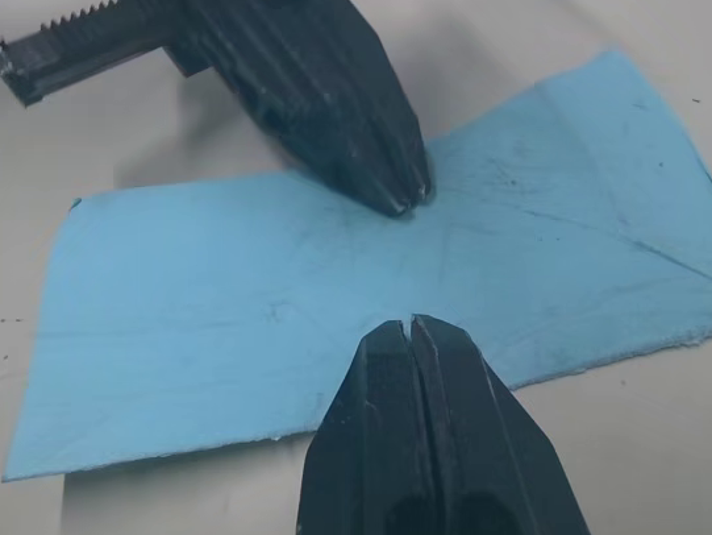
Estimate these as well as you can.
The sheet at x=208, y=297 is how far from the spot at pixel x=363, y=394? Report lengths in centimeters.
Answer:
The estimated distance from the sheet at x=208, y=297 to the spot at pixel x=363, y=394 is 5.6 centimetres.
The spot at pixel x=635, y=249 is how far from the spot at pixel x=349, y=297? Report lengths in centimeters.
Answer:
The estimated distance from the spot at pixel x=635, y=249 to the spot at pixel x=349, y=297 is 6.0 centimetres.
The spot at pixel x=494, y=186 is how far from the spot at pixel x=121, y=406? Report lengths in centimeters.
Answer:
The estimated distance from the spot at pixel x=494, y=186 to the spot at pixel x=121, y=406 is 9.4 centimetres.
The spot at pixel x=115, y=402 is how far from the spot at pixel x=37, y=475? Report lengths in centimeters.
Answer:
The estimated distance from the spot at pixel x=115, y=402 to the spot at pixel x=37, y=475 is 1.8 centimetres.
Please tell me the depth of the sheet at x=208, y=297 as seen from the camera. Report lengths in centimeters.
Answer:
The depth of the sheet at x=208, y=297 is 11.3 centimetres.
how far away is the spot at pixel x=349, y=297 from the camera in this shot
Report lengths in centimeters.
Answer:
The spot at pixel x=349, y=297 appears at a camera distance of 11.1 centimetres.
